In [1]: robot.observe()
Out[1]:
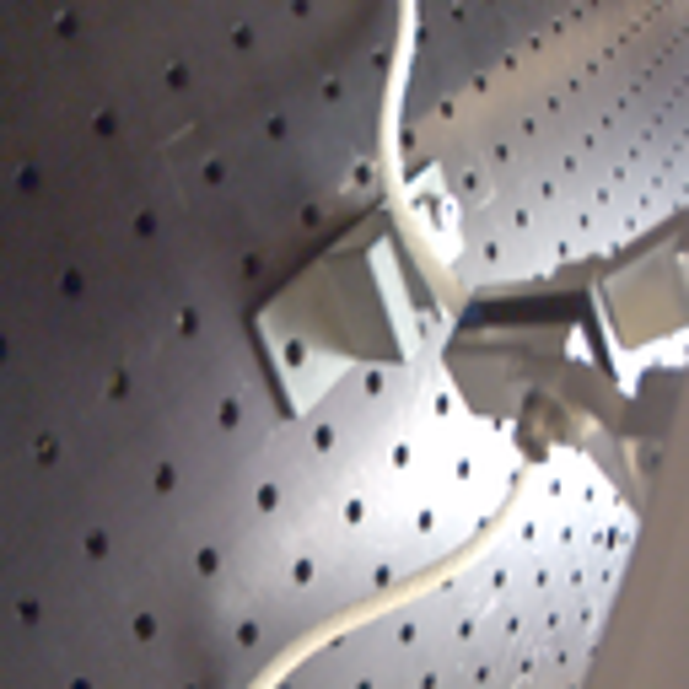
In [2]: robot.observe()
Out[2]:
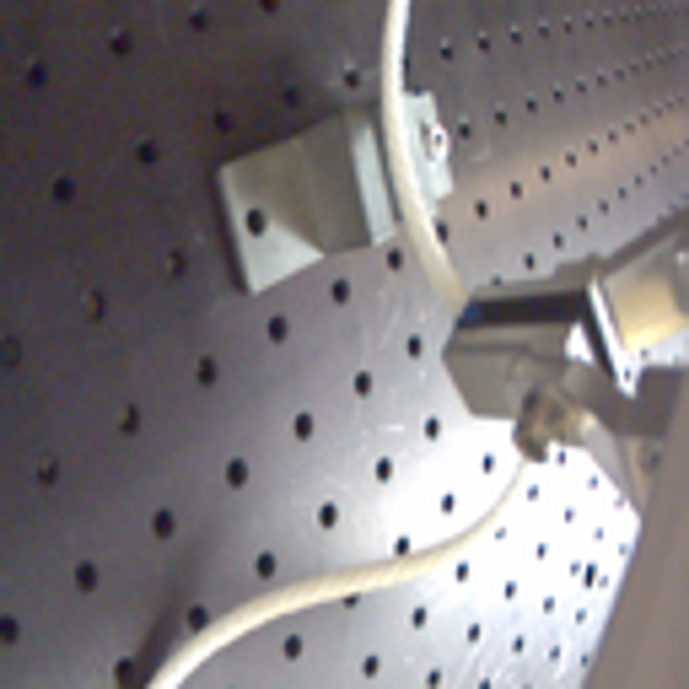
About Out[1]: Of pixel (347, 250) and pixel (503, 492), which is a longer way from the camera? pixel (503, 492)
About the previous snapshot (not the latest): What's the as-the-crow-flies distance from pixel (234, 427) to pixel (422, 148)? 106 millimeters
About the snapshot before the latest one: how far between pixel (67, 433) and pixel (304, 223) 88 millimeters
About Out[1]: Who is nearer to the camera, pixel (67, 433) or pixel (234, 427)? pixel (67, 433)
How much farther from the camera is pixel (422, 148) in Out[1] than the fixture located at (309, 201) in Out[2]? 38 millimeters
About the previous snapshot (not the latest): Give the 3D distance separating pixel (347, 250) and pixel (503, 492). 121 millimeters
